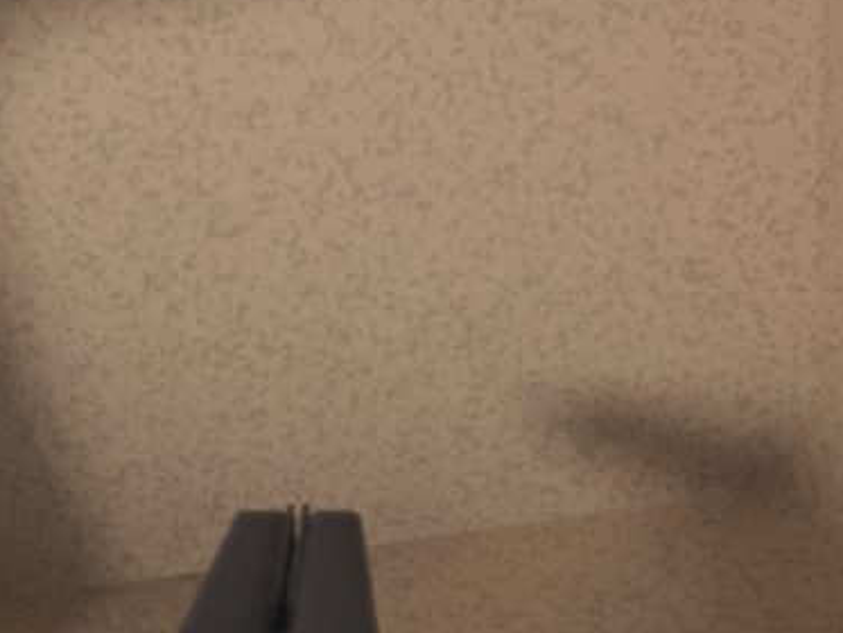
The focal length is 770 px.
how much do i slide the jaws over and up or down so they're lined up on the spot at pixel (821, 243)
Roughly is fine.
Answer: right 3 in / up 1 in
how much do i slide the jaws over and up or down so they're lined up on the spot at pixel (416, 82)
Roughly is fine.
Answer: right 1 in / up 2 in
quick one: wrist camera frame, up or down for the fingers to point at the bin at (380, 261)
Answer: up
Does the TCP fall short of the bin at (380, 261) after 4 in along its heading? True or false?
Answer: false
Along the gripper's forward direction, how far do the fingertips have left to the spot at pixel (416, 82)? Roughly is fine.
Answer: 2 in
